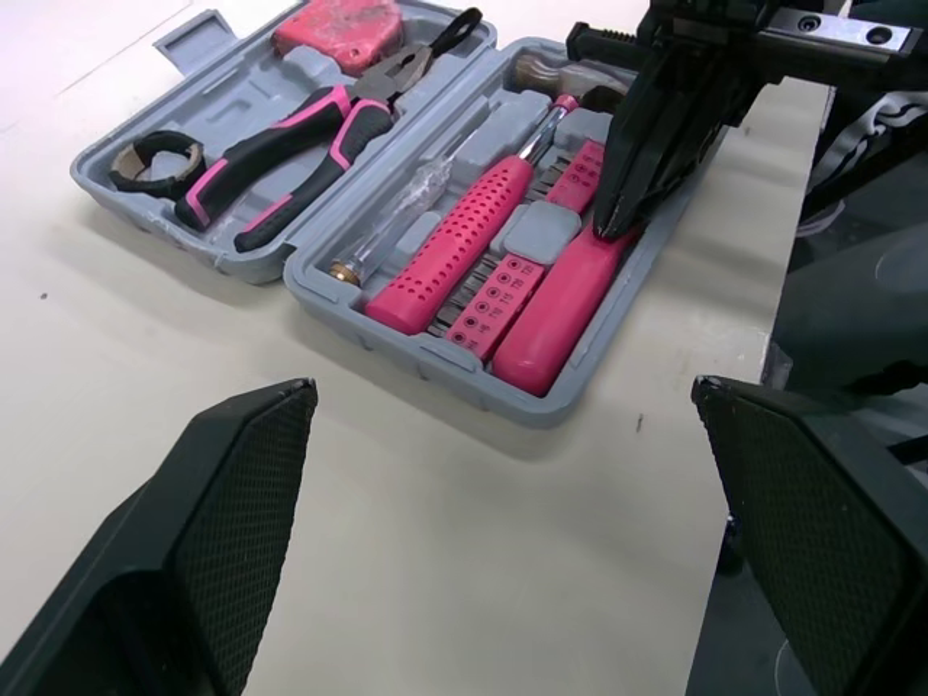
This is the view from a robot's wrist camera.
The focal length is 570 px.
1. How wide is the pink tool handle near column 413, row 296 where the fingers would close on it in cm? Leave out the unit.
2.0
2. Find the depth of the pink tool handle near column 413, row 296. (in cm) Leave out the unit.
20.1
